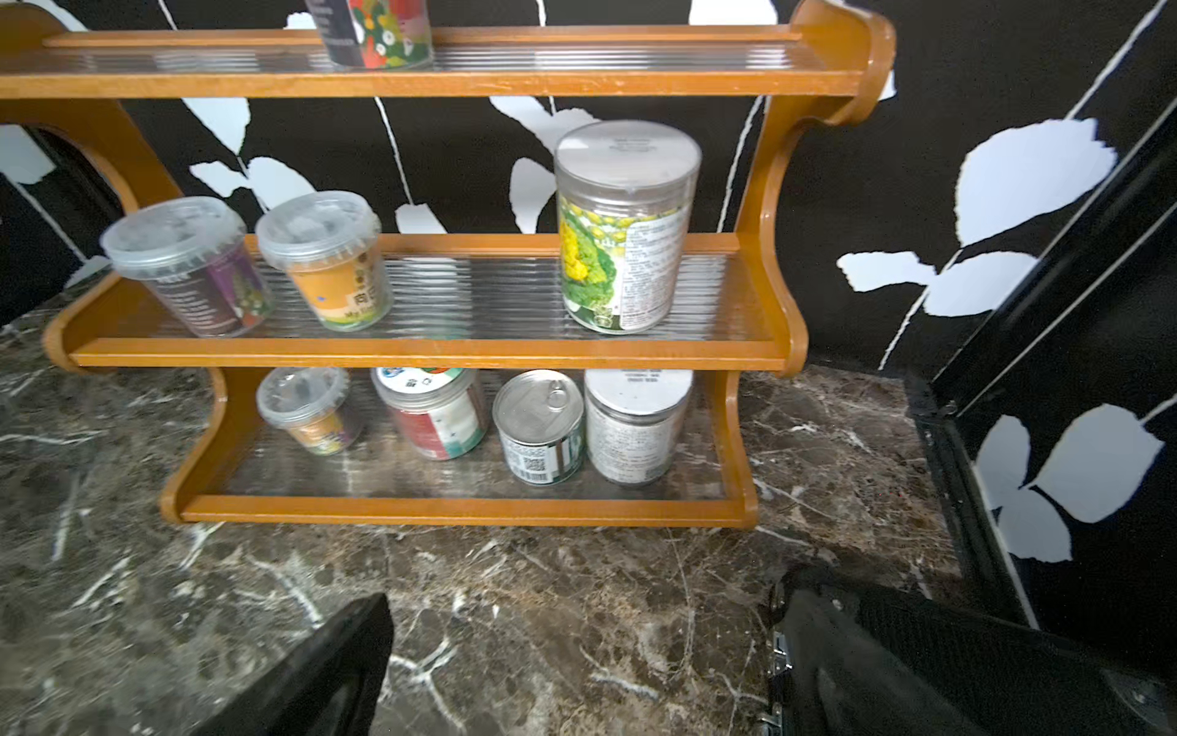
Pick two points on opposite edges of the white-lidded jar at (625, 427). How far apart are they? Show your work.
Real span: about 7.5 cm
Edges: (586, 427), (681, 427)
Span in pixels = 681 - 586 = 95 px
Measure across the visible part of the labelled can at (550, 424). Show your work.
Real span: about 6.8 cm
Edges: (500, 438), (583, 416)
Span in pixels = sqrt((583 - 500)^2 + (438 - 416)^2) = 86 px
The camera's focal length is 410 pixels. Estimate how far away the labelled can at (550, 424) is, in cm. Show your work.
Distance from the camera = focal length * real span / span in pixels = 410 * 6.8 / 86 = 32.4 cm
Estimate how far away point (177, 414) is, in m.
0.441
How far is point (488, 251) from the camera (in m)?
0.345
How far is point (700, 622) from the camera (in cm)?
31.4
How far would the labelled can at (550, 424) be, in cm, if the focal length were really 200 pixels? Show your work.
Distance from the camera = focal length * real span / span in pixels = 200 * 6.8 / 86 = 15.8 cm
